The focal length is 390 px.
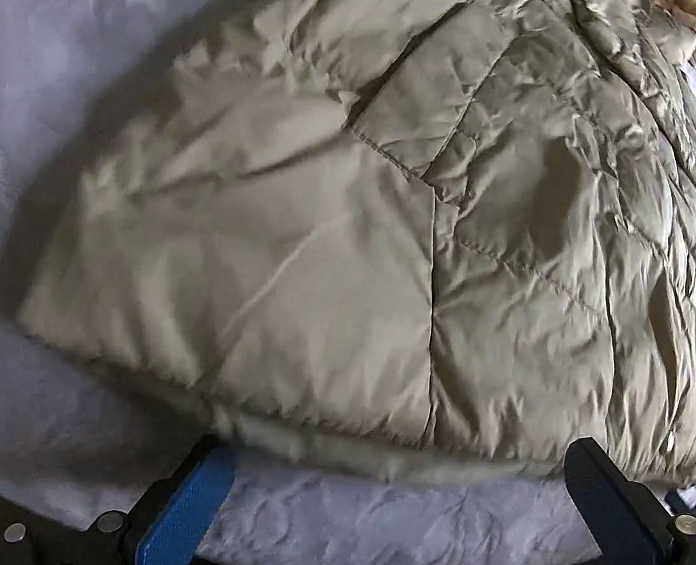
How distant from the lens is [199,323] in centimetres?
10.4

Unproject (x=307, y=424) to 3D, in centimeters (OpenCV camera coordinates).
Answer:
(-1.3, 4.1, 10.9)

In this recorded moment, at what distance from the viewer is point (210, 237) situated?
11.0 centimetres

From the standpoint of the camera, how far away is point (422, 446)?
118 mm

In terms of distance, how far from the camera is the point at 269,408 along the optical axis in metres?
0.11

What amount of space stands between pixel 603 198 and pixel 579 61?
12.1cm

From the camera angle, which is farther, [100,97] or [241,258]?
[100,97]

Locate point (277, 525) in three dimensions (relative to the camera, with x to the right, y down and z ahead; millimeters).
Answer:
(-29, 89, 126)

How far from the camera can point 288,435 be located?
11.1 cm

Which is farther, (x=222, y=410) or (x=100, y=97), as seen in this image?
(x=100, y=97)

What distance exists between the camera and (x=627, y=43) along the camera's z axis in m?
0.26

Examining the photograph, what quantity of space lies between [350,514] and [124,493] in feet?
0.28

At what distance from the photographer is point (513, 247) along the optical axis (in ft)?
0.51

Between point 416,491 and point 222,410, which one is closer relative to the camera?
point 222,410

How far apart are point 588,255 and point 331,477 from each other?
15.7 cm

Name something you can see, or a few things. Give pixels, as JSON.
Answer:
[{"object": "khaki quilted jacket", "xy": [393, 195]}]

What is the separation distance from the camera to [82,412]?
0.336ft

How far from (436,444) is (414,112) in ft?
0.43
